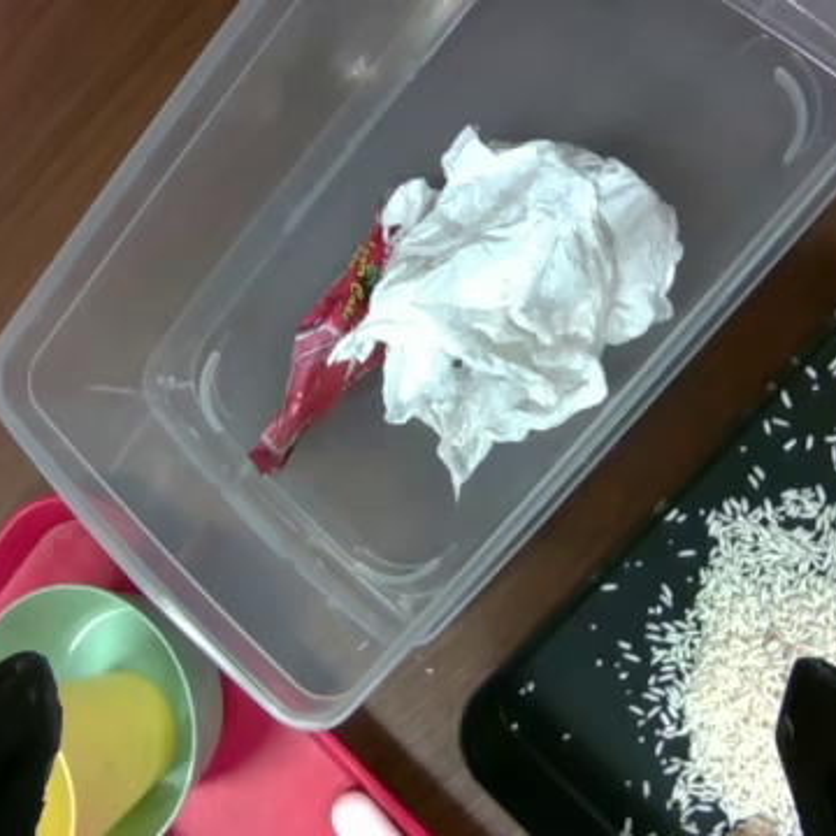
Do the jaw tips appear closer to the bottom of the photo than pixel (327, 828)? no
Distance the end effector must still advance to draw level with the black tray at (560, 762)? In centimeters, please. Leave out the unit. 15.3
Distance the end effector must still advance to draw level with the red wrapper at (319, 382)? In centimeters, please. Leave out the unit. 23.3
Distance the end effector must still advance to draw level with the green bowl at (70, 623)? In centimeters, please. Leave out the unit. 20.0
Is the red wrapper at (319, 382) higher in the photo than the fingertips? yes
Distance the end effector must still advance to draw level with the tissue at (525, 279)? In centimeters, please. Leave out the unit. 21.6
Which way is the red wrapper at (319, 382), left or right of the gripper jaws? left
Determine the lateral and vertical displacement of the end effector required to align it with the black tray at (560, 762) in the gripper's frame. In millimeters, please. 58 right, then 190 down
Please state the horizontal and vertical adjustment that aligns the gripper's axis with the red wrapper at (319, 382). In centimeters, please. 4.4 left, then 5.2 down
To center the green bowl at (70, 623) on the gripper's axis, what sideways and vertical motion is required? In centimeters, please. 16.0 left, then 15.8 down
